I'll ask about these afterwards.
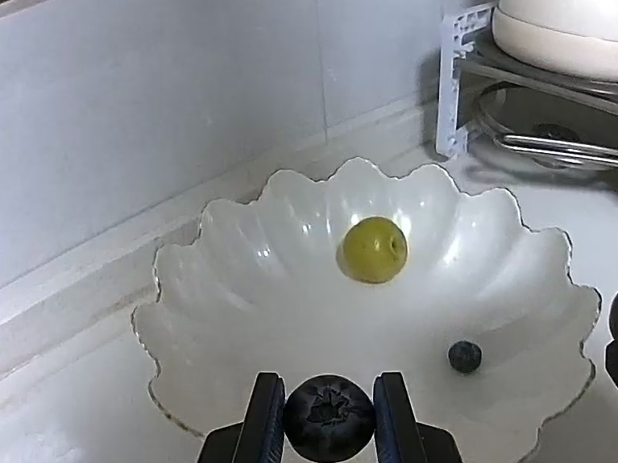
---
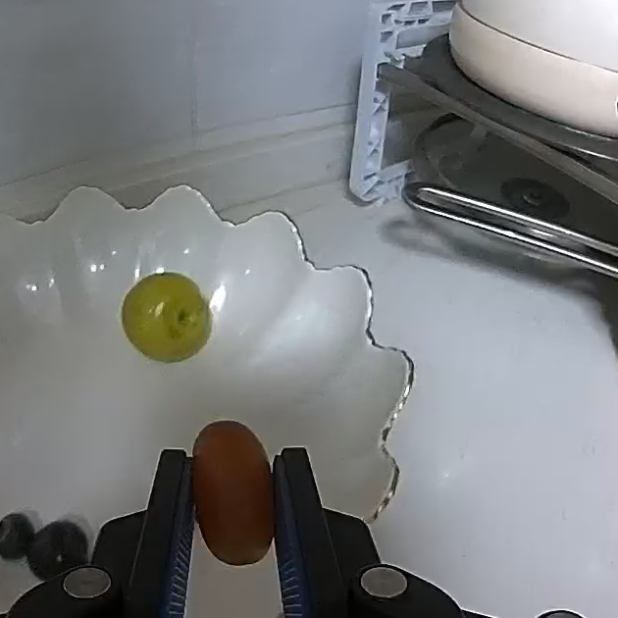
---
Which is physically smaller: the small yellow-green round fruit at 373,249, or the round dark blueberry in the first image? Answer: the round dark blueberry
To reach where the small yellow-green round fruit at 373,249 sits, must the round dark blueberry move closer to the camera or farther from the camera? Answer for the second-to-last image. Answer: farther
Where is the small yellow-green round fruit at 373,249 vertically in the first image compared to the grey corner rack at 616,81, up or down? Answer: down
